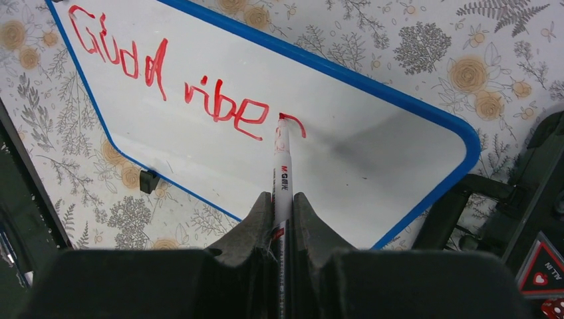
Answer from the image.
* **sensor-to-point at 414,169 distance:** 161 mm
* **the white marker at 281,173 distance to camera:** 142 mm
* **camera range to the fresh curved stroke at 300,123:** 176 mm
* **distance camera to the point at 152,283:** 31 mm
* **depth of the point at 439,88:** 321 mm
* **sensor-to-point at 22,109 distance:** 379 mm
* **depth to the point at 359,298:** 33 mm
